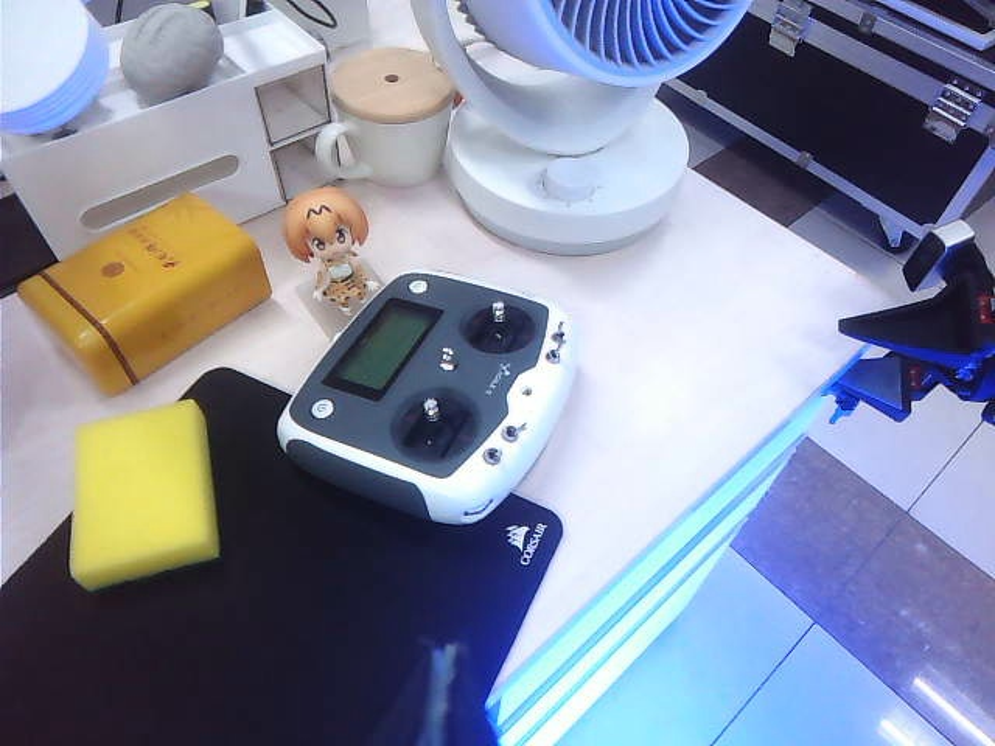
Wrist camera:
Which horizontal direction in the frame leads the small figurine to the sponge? left
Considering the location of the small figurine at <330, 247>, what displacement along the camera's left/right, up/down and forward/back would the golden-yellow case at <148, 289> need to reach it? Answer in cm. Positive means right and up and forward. [11.4, 3.1, 1.7]
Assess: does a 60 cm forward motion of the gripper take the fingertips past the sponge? Yes
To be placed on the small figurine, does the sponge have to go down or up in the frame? up
